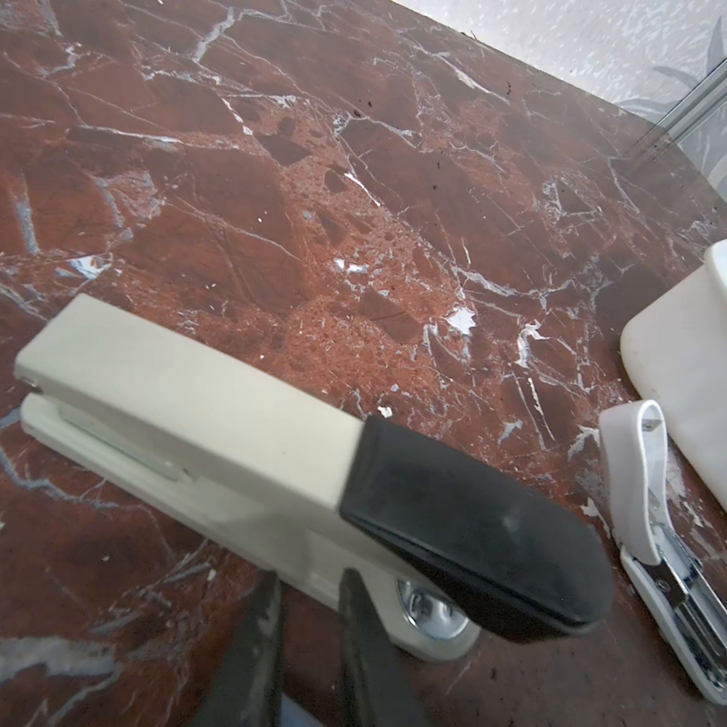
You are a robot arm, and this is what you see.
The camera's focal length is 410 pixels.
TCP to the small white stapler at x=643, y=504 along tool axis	5.7 cm
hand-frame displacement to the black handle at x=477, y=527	Right: 3.7 cm, then up: 1.8 cm, then forward: 0.2 cm
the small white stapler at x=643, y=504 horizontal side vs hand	Right
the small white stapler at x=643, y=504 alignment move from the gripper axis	Right: 13.2 cm, then down: 3.1 cm
